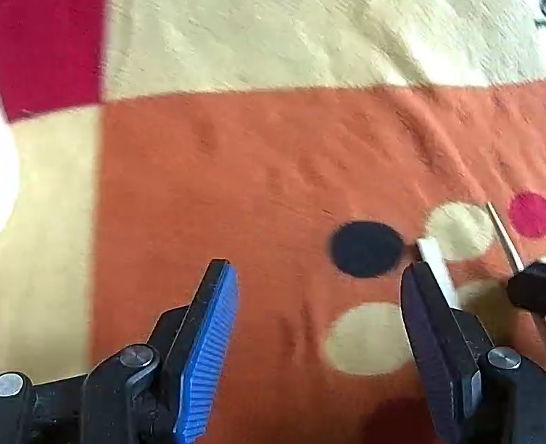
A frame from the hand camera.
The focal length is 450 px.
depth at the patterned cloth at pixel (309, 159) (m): 0.211
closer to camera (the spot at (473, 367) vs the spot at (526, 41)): spot at (473, 367)
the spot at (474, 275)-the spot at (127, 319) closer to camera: spot at (127, 319)
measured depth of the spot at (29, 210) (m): 0.182
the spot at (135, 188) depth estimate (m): 0.193
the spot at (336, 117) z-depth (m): 0.221
